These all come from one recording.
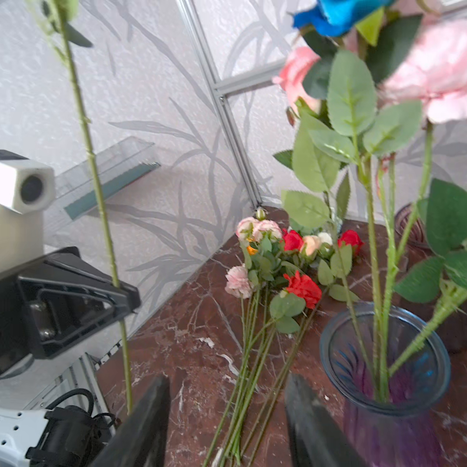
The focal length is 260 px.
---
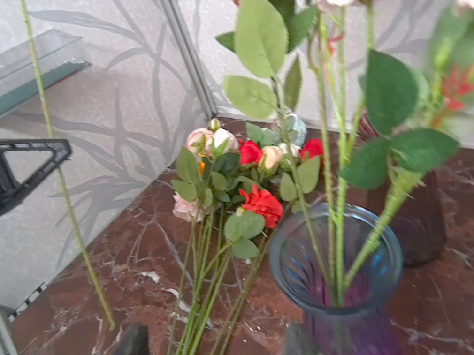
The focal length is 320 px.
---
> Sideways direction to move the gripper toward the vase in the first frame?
right
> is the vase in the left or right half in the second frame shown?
right
